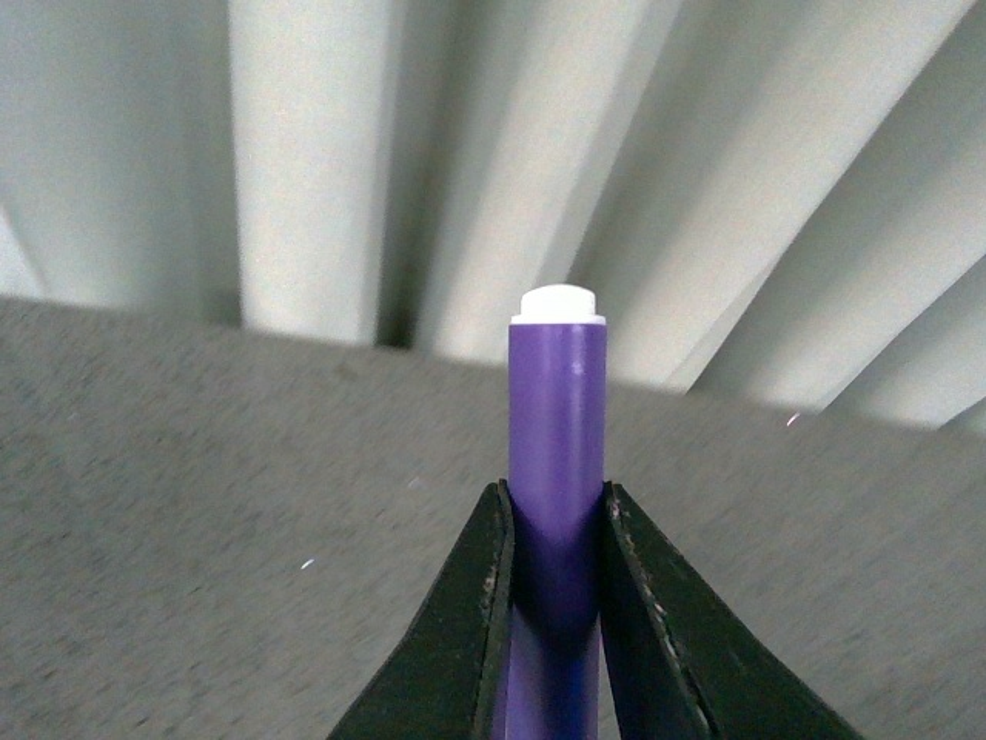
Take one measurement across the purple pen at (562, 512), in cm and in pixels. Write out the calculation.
True span ~ 1.2 cm
Endpoints: (514, 512), (594, 513)
Apparent span = sqrt((594 - 514)**2 + (513 - 512)**2) = 80 px
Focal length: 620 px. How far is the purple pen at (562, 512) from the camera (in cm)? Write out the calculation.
Depth = focal length * true span / apparent span = 620 * 1.2 / 80 = 9.3 cm
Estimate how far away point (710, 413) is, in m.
0.46
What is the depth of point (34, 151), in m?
0.30
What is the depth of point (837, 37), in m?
0.28
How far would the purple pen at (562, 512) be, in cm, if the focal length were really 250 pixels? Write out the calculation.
Depth = focal length * true span / apparent span = 250 * 1.2 / 80 = 3.8 cm
